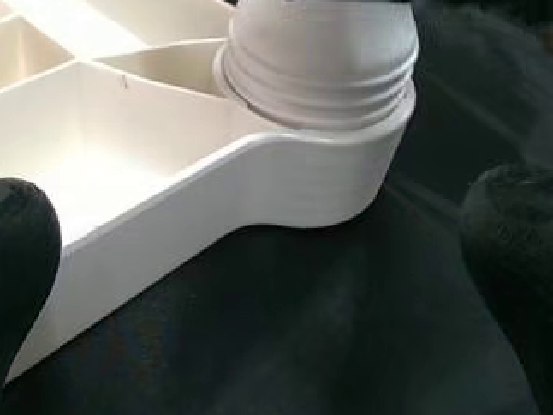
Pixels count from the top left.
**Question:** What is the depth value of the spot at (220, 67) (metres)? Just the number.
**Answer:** 0.161

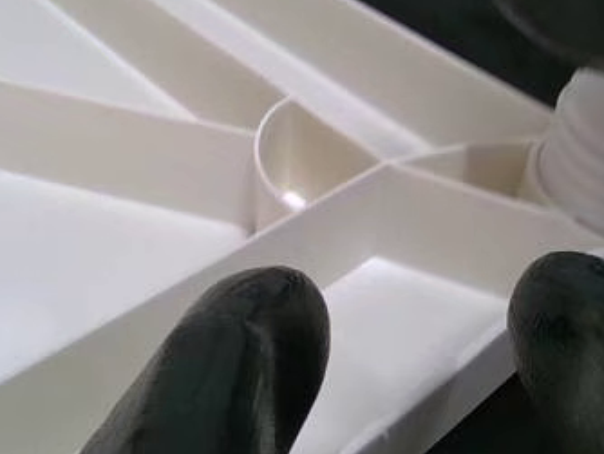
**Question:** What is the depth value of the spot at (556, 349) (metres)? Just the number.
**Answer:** 0.083

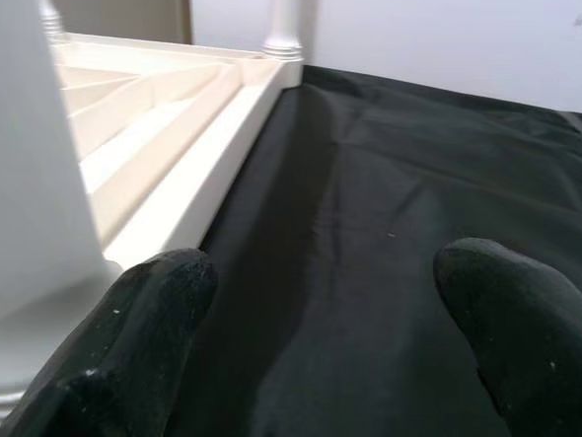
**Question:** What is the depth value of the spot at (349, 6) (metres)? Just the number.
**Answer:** 0.517

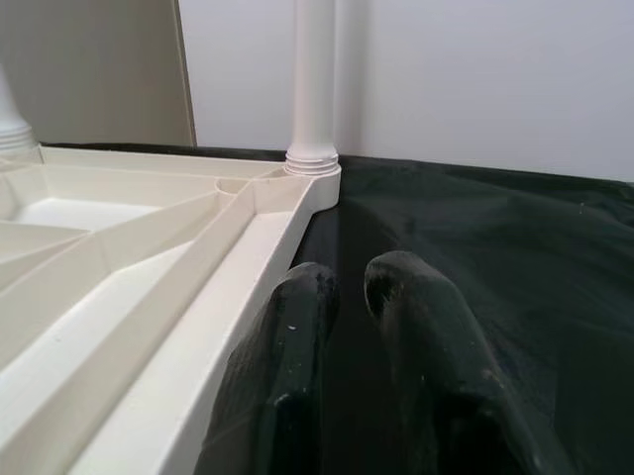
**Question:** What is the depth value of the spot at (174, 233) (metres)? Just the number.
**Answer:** 0.279

